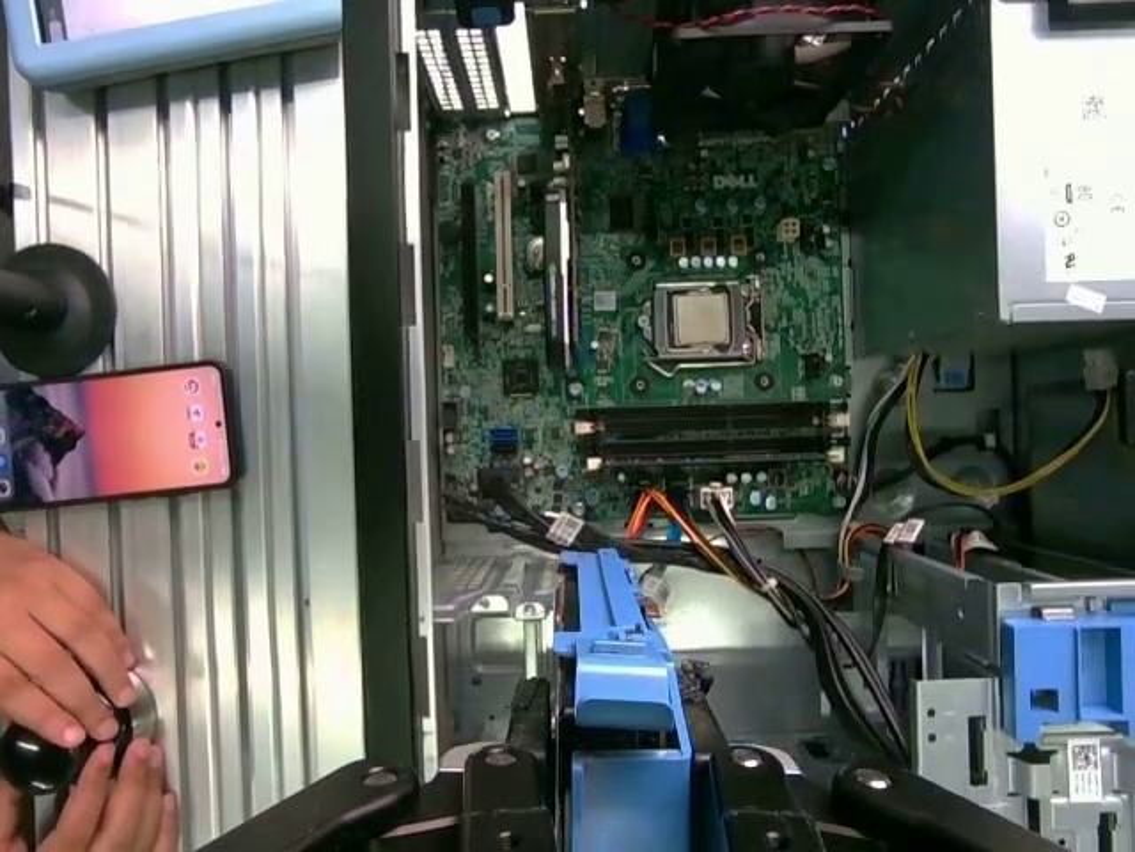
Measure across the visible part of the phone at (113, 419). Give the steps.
True span ~ 7.8 cm
Edges: (108, 373), (122, 498)
Span in the image = sqrt((122 - 108)**2 + (498 - 373)**2) = 126 px
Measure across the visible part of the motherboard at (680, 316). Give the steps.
True span ~ 24.5 cm
Edges: (438, 322), (844, 313)
Span in the image = sqrt((844 - 438)**2 + (322 - 313)**2) = 406 px
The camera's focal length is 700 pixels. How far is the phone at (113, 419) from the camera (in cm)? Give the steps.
Depth = focal length * true span / span in the image = 700 * 7.8 / 126 = 43.3 cm
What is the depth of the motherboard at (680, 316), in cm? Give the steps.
Depth = focal length * true span / span in the image = 700 * 24.5 / 406 = 42.2 cm
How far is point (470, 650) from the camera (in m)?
0.436
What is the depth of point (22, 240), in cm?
44.1
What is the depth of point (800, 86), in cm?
32.5
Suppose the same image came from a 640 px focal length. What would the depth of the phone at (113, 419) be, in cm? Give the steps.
Depth = focal length * true span / span in the image = 640 * 7.8 / 126 = 39.6 cm
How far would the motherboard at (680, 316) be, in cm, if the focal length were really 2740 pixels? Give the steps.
Depth = focal length * true span / span in the image = 2740 * 24.5 / 406 = 165.3 cm
